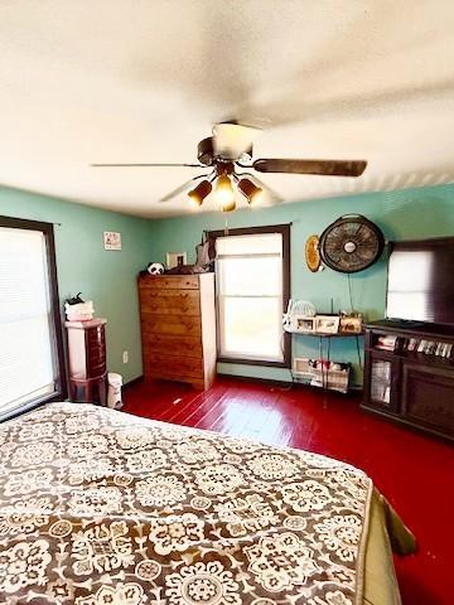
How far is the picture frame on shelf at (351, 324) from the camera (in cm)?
319.5
